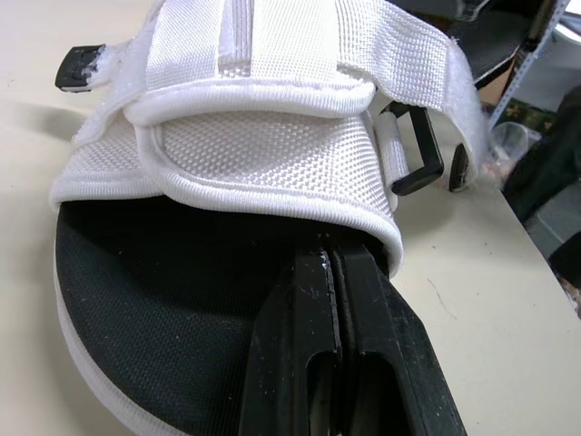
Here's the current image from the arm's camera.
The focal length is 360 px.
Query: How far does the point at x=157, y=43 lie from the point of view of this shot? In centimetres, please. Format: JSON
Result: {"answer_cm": 8.8}
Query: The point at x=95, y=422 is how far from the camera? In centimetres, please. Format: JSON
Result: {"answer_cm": 7.6}
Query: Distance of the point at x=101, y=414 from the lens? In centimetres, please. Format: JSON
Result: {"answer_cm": 7.7}
